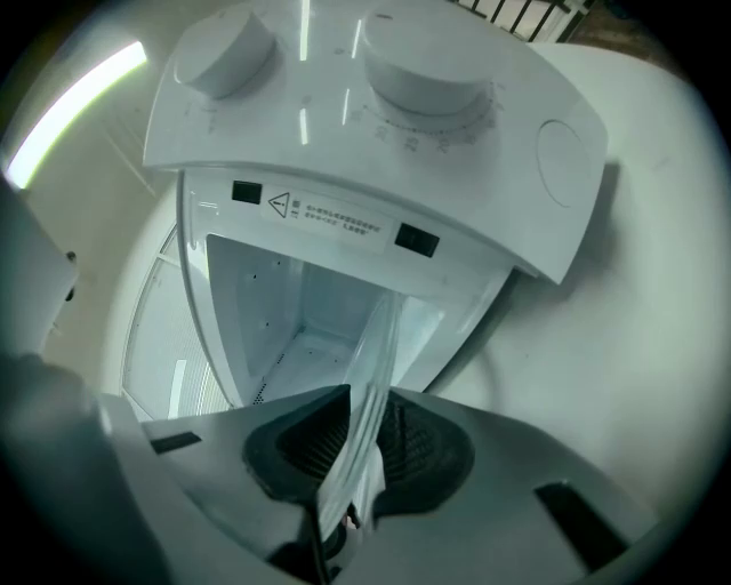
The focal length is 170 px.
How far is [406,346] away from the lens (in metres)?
0.16

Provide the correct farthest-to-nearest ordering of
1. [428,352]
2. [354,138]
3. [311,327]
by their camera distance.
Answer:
[311,327]
[428,352]
[354,138]

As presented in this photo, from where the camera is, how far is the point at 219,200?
83 mm

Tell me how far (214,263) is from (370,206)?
136 mm

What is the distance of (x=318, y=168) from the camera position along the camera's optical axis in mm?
72

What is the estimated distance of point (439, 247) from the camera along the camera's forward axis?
0.320ft

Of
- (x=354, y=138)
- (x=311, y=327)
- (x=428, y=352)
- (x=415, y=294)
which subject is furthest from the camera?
(x=311, y=327)

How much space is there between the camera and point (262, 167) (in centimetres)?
7.3

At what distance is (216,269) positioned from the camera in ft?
0.40

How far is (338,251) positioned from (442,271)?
0.218 ft

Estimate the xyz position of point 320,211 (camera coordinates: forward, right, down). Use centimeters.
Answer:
(9.0, -2.6, -5.0)

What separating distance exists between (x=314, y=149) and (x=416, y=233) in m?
0.07

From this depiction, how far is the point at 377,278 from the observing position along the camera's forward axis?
10.9 centimetres

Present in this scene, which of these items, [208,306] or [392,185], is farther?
[208,306]

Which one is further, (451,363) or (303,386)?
(303,386)

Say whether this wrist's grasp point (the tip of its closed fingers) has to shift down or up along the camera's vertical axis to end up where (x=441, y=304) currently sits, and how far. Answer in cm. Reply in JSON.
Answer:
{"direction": "up", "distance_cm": 4.9}

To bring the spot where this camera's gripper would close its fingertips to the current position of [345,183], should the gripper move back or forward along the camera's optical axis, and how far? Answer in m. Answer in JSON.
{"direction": "back", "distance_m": 0.029}

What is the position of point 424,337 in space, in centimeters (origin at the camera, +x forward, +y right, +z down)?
(13.7, 4.8, 3.1)

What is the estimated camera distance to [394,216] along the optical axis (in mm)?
90

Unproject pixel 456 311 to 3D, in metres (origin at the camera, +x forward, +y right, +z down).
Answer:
(0.119, 0.067, 0.009)

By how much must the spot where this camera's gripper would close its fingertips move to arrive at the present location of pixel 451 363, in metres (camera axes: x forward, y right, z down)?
(0.050, 0.092, 0.011)

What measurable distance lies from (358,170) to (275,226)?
5.8 centimetres

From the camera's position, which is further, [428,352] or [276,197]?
[428,352]

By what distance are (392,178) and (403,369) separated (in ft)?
0.50

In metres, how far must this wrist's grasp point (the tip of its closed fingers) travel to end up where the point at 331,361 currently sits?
0.34

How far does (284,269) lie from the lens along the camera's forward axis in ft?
1.02

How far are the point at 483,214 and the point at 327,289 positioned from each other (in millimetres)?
364
